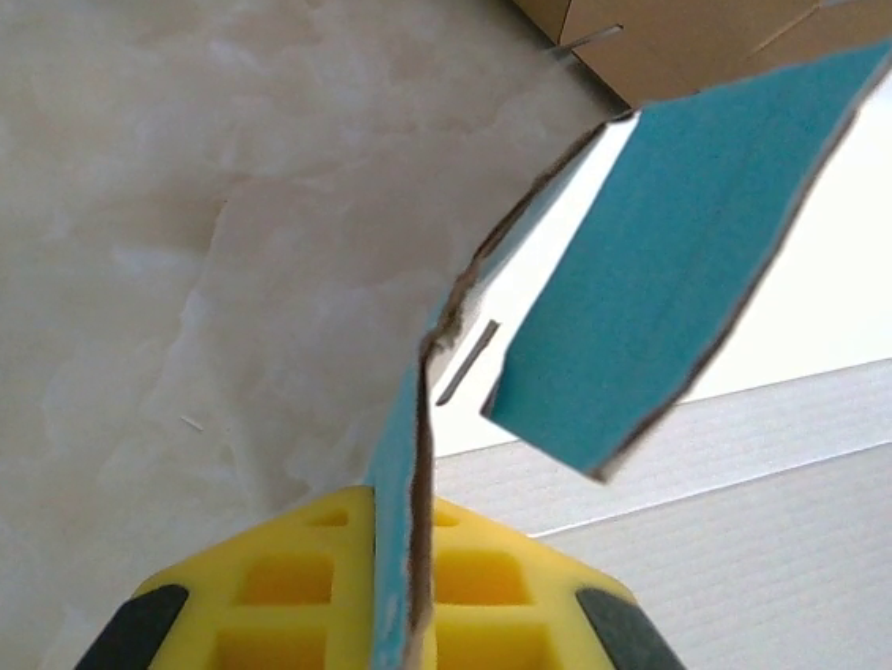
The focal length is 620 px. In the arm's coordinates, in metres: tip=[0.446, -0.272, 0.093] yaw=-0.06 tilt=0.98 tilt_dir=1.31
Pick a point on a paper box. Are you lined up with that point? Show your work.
Paper box: at (676, 5)
Spot straight below the gripper: (295, 564)
Error right in the image ≈ 0.172 m
Error up in the image ≈ 0.263 m
Image right, in the arm's axes = (cos(yaw), sin(yaw)) = (cos(-0.06), sin(-0.06)) = (0.998, -0.060)
Image up, in the arm's axes = (-sin(yaw), cos(yaw)) = (0.060, 0.998)
Move = error right × image right + error up × image up = 0.172 × (0.998, -0.060) + 0.263 × (0.060, 0.998) = (0.187, 0.252) m
New position = tip + move = (0.446, -0.272) + (0.187, 0.252) = (0.633, -0.020) m
Distance to move = √(0.187² + 0.252²) = 0.314 m
Lined up (within 0.02 m)? 0.314 ≥ 0.02, so no
